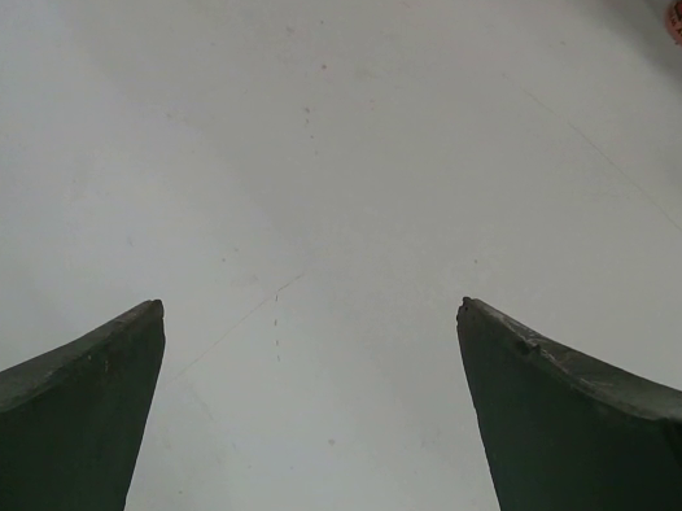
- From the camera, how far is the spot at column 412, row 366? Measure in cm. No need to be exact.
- 39 centimeters
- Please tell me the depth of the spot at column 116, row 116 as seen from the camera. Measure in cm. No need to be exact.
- 43 centimeters
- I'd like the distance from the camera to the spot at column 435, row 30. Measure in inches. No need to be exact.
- 19 inches
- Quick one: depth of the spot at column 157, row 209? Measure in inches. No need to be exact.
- 16 inches
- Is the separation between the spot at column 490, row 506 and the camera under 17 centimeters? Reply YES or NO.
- NO
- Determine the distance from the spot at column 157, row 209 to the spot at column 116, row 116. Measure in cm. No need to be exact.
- 10 centimeters
